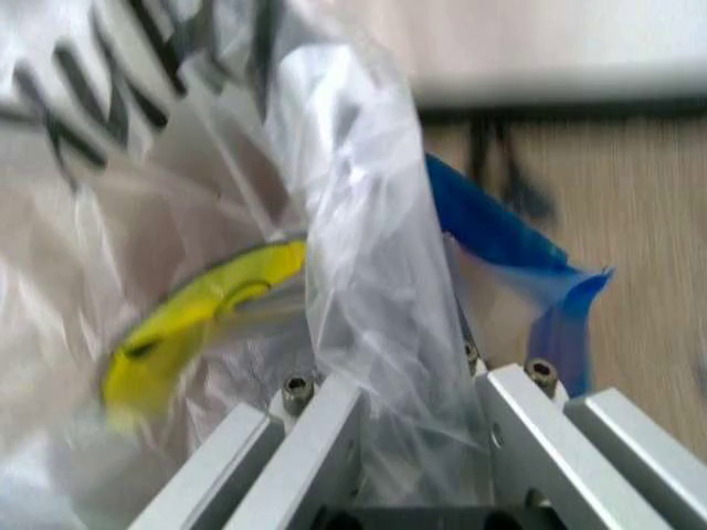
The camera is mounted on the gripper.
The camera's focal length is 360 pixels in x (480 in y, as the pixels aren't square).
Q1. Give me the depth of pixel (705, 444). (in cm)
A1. 27.2

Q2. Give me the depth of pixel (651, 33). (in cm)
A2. 28.2

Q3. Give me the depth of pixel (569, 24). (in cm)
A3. 29.4

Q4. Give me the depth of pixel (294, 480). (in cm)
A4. 6.3

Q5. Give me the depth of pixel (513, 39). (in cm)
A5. 31.8

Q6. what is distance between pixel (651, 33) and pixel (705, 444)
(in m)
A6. 0.243

